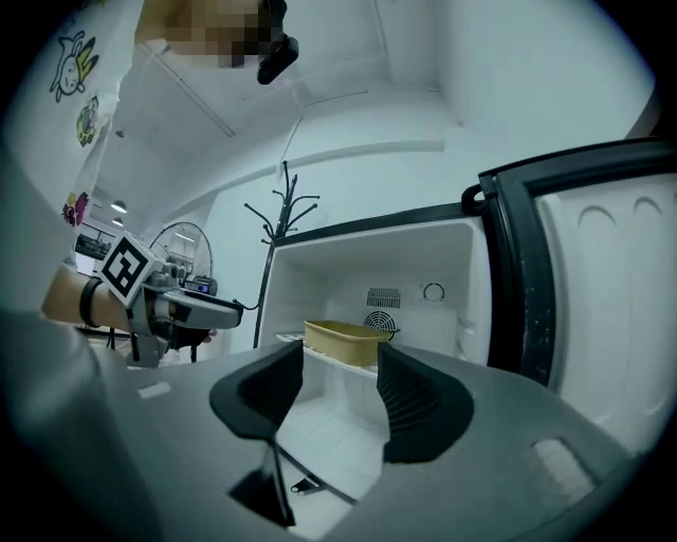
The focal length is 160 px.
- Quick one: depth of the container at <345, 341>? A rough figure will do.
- 9 inches
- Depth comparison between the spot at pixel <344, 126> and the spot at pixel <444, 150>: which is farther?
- the spot at pixel <344, 126>
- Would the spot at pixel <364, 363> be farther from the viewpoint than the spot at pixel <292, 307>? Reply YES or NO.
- NO
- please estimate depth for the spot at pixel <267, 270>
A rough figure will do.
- 14 inches
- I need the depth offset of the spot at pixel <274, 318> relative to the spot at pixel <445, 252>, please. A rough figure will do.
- 5 inches
